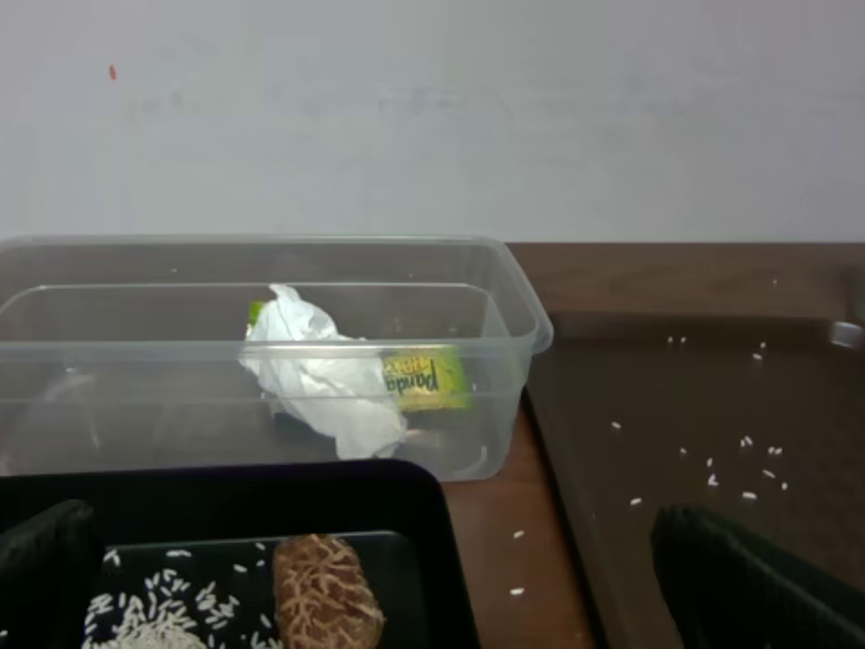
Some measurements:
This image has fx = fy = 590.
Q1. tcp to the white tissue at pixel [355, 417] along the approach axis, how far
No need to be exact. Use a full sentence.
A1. The forward distance from the fingertips along the tool axis to the white tissue at pixel [355, 417] is 7 inches.

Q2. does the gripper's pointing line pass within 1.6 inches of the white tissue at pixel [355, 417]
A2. no

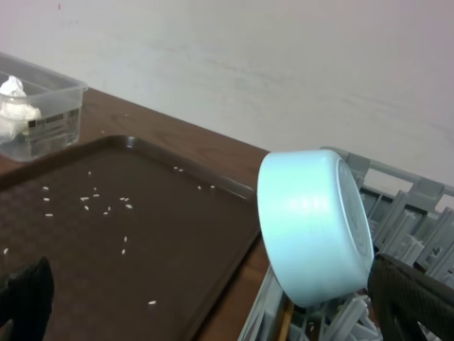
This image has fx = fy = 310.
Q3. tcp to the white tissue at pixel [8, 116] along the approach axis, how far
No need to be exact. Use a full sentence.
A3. The forward distance from the fingertips along the tool axis to the white tissue at pixel [8, 116] is 12 inches.

